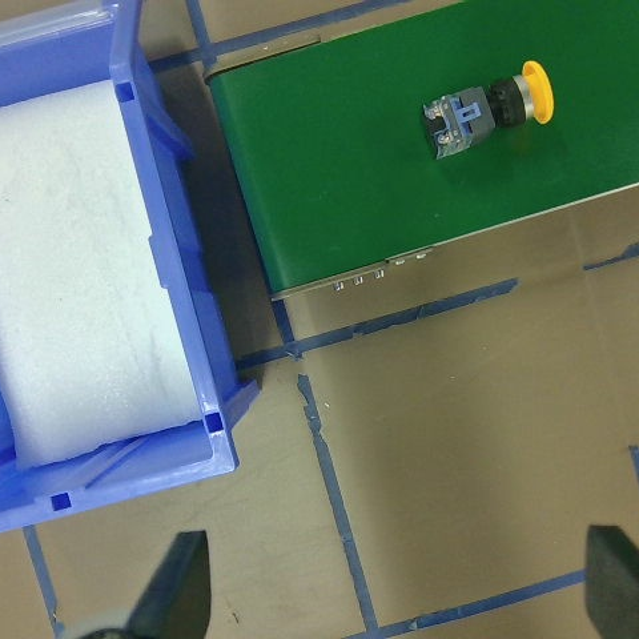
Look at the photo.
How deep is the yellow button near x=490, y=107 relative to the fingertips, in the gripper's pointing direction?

Approx. 0.267 m.

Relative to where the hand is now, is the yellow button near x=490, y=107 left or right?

Right.

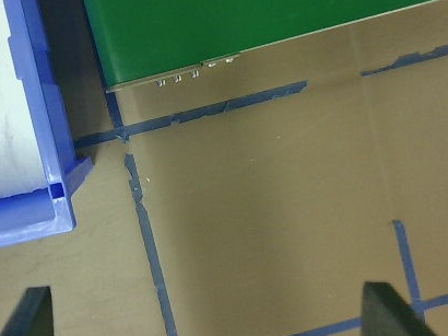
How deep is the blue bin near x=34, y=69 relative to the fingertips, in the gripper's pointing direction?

Approx. 0.198 m.

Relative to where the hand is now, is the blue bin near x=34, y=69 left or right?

Left.

